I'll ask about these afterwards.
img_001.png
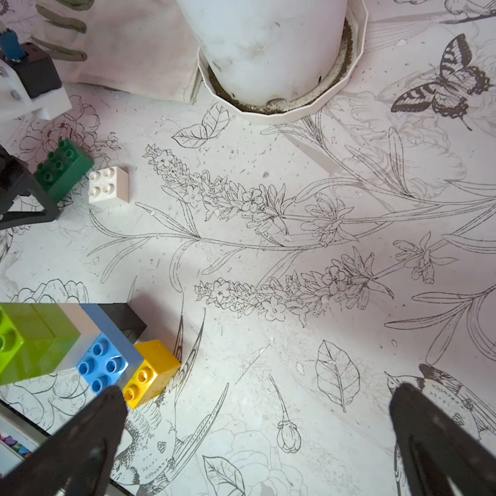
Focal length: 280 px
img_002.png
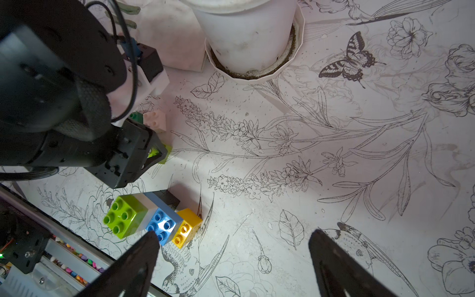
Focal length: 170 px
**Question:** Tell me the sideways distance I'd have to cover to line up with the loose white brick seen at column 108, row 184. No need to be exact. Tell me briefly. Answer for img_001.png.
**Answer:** About 0.15 meters left, I think.

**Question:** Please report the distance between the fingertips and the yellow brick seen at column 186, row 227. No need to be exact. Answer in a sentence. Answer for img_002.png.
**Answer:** The fingertips are 0.15 meters from the yellow brick seen at column 186, row 227.

